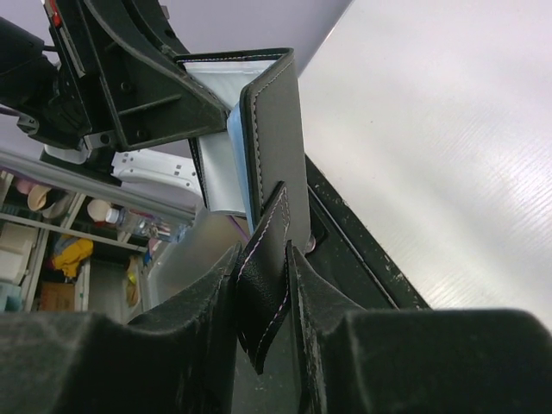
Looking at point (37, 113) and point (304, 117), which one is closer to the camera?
point (37, 113)

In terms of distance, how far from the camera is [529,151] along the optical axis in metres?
0.332

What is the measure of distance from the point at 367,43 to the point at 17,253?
240.7 cm

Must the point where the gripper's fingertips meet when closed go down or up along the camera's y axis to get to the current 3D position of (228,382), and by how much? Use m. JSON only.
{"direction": "down", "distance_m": 0.034}

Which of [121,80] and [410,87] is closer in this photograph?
[121,80]

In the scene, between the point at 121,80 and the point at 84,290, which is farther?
the point at 84,290

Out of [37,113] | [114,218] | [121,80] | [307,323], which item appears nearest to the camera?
[307,323]

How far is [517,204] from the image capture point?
1.071 feet

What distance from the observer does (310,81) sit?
64.8 centimetres

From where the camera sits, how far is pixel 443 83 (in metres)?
0.428

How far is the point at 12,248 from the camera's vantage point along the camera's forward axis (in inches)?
82.09

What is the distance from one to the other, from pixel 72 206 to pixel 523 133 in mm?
2505

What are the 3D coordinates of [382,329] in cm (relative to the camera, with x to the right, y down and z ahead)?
(1.0, 1.2, 3.3)

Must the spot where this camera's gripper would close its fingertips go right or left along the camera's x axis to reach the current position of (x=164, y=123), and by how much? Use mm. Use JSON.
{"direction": "left", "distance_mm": 64}

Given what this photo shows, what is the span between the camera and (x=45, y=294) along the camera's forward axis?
207.2 cm

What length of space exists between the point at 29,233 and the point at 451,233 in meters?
2.618

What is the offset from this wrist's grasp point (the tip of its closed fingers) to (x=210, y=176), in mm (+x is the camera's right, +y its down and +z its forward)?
(-37, -40, 66)

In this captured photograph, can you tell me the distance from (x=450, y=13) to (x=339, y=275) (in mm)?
386

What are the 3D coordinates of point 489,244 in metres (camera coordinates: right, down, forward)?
(0.211, 0.036, 0.334)

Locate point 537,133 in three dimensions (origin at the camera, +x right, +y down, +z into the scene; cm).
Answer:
(25.7, -7.5, 33.1)

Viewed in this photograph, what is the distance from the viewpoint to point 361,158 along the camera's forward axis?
493mm

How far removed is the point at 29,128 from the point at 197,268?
50.1 centimetres

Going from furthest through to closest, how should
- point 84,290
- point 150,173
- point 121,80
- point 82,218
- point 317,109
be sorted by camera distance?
point 82,218 > point 84,290 > point 317,109 > point 150,173 > point 121,80

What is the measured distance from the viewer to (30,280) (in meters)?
2.018

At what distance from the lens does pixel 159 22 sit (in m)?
0.212

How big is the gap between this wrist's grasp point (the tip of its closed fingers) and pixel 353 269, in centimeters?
32.3

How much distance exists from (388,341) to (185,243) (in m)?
0.847
